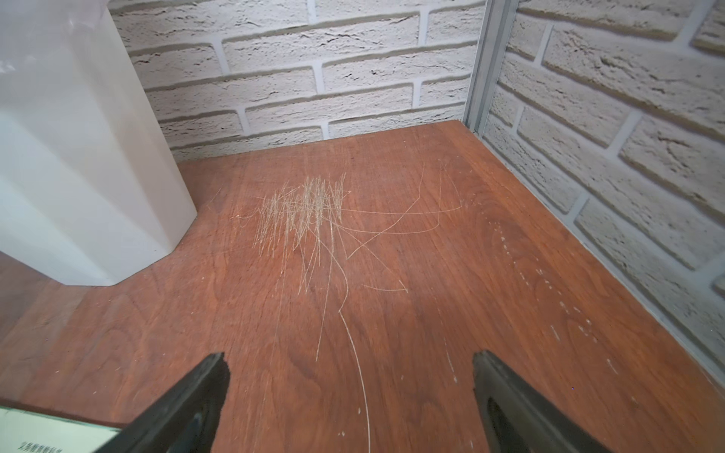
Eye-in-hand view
Of the two, the point at [87, 111] and the point at [381, 174], the one nearest the camera is the point at [87, 111].
The point at [525, 74] sits 35 centimetres from the camera.
Relative to the camera, the point at [93, 302] sits at a depth of 27 centimetres.
From the viewpoint of this photo, the point at [304, 234] is 30 centimetres away.
Looking at the point at [319, 353] and the point at [462, 401], what sits nearer the lens is the point at [462, 401].
